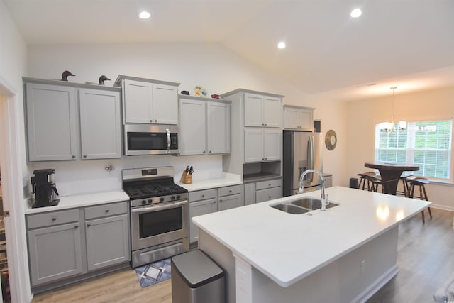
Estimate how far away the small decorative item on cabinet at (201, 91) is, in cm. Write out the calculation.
Edges: (193, 91), (206, 91)
Real size ≈ 22.1 cm
Size in the image = 206 - 193 = 13 px
Focal length ≈ 220 px
Depth = focal length · real size / size in the image = 220 · 22.1 / 13 = 374.0 cm
